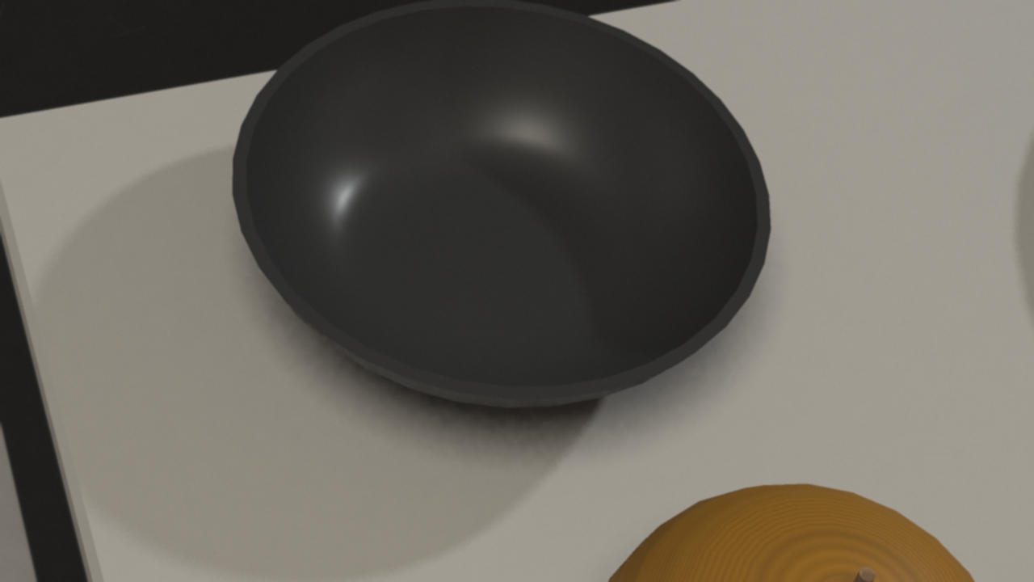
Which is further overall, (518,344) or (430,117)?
(430,117)

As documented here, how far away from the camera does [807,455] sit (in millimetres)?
352

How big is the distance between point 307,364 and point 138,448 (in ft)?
0.135

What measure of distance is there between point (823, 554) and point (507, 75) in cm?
17.4

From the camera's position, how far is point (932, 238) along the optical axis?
1.308 ft

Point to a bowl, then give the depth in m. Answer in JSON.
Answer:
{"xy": [501, 201], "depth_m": 0.384}

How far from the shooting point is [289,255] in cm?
34.8

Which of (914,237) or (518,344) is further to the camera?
(914,237)

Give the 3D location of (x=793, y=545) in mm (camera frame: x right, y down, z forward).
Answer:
(45, 41, 258)

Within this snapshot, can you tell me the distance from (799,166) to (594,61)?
62mm

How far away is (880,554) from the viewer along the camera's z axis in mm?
258

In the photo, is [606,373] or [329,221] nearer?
[606,373]

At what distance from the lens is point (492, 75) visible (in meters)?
0.393

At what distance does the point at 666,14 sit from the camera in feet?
1.446

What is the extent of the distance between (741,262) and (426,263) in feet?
0.238

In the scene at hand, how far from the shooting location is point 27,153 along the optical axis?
0.381 m

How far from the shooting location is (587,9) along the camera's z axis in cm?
60.5

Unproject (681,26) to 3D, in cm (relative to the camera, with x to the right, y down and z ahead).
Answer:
(4.5, -7.3, 43.8)
